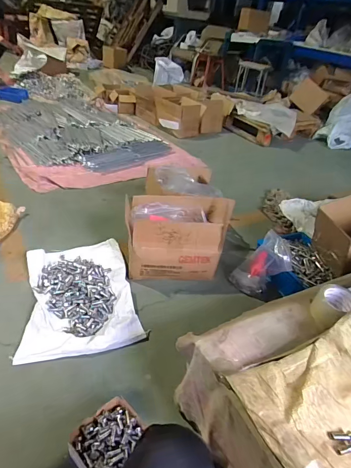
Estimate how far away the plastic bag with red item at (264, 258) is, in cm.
123.9
